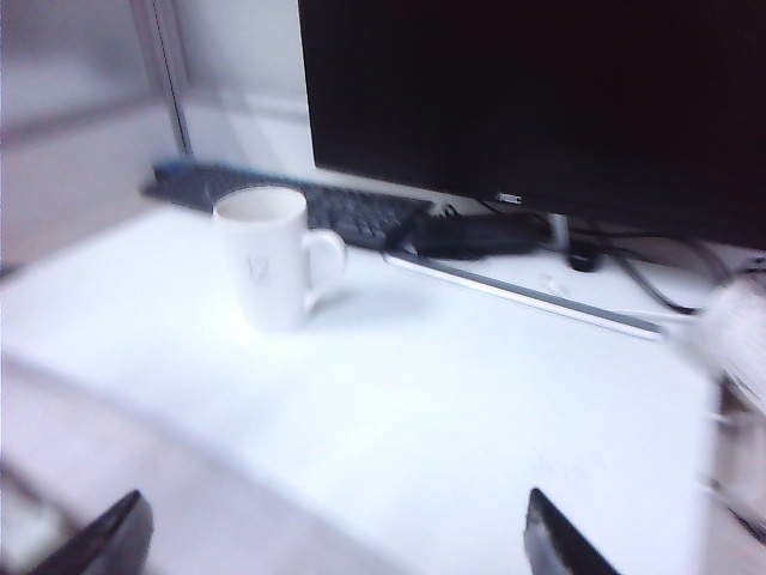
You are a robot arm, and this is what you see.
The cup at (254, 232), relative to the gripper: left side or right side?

left

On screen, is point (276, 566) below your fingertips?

yes

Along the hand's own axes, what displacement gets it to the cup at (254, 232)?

left by 0.117 m; down by 0.127 m; forward by 0.364 m

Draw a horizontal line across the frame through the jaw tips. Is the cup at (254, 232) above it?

yes

